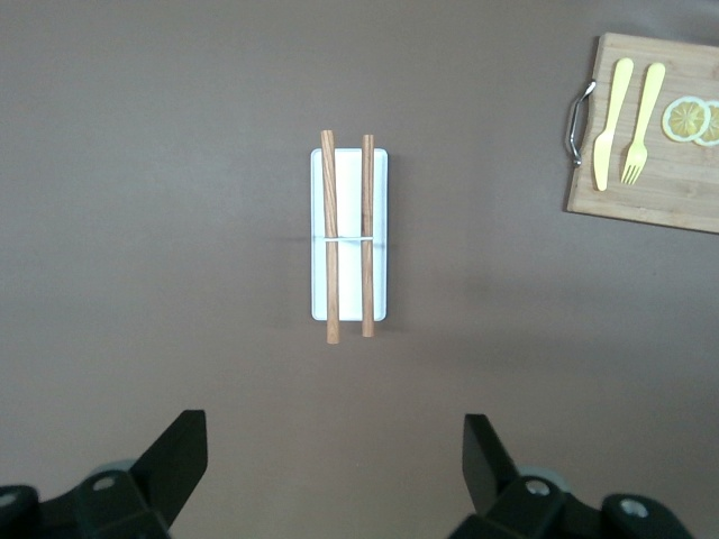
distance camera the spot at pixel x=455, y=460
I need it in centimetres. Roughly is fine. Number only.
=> 65
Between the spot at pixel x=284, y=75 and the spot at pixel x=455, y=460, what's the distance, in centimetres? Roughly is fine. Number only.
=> 61
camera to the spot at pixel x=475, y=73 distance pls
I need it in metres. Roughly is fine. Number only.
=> 0.59
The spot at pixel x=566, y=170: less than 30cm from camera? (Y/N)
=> N
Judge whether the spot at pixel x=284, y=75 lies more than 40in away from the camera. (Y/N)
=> N
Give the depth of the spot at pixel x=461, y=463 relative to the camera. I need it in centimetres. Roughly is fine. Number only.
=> 66
